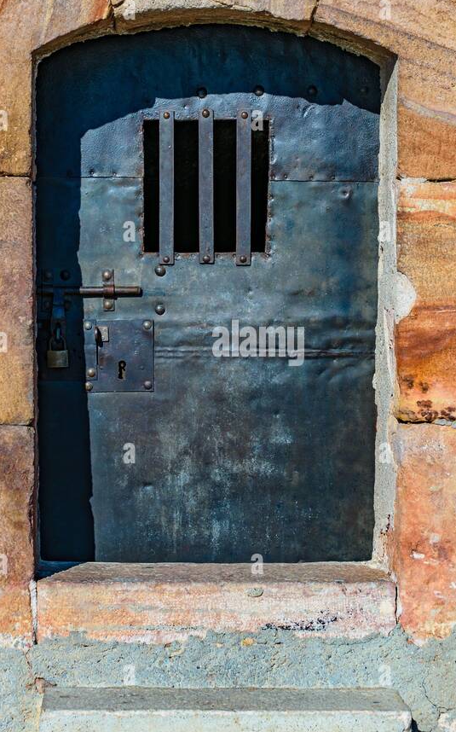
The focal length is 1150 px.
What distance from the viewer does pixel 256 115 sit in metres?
3.68

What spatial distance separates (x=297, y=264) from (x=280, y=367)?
1.10 ft

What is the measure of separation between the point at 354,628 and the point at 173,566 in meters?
0.62

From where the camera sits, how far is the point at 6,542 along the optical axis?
355 centimetres

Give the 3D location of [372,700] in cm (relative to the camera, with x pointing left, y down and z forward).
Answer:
(-44, 100, 342)

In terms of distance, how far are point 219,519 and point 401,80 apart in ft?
4.92

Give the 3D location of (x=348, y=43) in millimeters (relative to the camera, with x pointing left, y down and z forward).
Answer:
(-378, -1010, 3602)

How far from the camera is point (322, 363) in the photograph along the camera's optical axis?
3.74m

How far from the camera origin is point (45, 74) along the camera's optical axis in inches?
144

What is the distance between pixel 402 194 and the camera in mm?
3495

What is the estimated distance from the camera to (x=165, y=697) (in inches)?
135

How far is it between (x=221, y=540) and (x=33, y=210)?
1.21 m

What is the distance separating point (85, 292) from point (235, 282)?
0.48m

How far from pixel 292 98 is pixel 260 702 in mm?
1882

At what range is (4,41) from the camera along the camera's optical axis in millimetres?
3461

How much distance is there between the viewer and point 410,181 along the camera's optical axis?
3493 millimetres

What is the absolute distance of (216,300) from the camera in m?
3.71

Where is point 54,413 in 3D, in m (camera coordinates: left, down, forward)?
(0.56, 0.15, 3.73)
